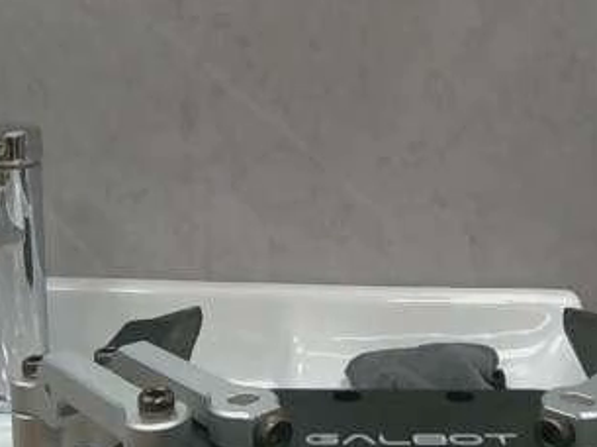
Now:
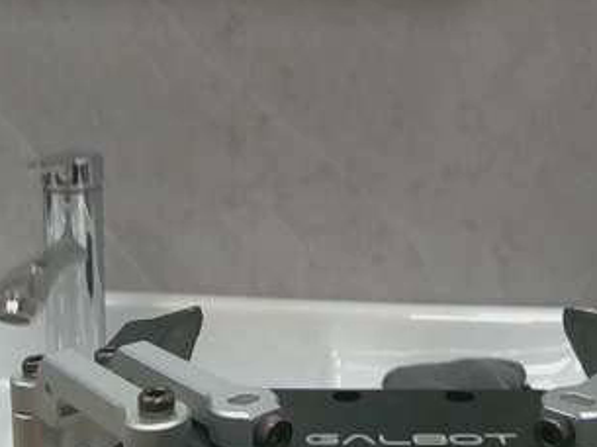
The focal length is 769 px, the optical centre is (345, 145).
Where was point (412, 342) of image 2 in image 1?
[378, 326]
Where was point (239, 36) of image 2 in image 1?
[191, 1]
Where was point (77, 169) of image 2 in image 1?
[11, 144]
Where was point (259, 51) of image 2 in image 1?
[213, 18]
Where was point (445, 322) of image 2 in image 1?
[413, 305]
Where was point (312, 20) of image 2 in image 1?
out of view
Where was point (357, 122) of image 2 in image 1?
[318, 94]
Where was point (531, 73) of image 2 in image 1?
[503, 41]
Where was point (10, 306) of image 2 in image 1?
out of view
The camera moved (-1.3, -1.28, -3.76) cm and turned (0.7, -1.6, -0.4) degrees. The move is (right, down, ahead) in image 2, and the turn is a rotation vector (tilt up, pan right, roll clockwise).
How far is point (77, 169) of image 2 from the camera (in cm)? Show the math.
Same point in image 1: (11, 144)
Lens distortion: small
Corrected for the turn = (11, 144) rotated by (-0.7, 1.6, 0.4) degrees = (36, 151)
Disparity in x = 36 - 77 = -41 px
Pixels from centre = 36 - 345 = -309 px
Depth = (focal length * move right - pixels from centre * move ahead) / disparity = (769 * (-1.3) - (-309) * (-3.76)) / (-41) = (-999.7 - 1161.84) / (-41) = -2161.54 / (-41) = 52.7 cm
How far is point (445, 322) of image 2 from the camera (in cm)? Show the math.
Same point in image 1: (413, 305)
Lens distortion: small
Corrected for the turn = (413, 305) rotated by (-0.7, 1.6, 0.4) degrees = (434, 316)
Disparity in x = 434 - 445 = -11 px
Pixels from centre = 434 - 345 = 89 px
Depth = (focal length * move right - pixels from centre * move ahead) / disparity = (769 * (-1.3) - 89 * (-3.76)) / (-11) = (-999.7 - (-334.64)) / (-11) = -665.06 / (-11) = 60.5 cm
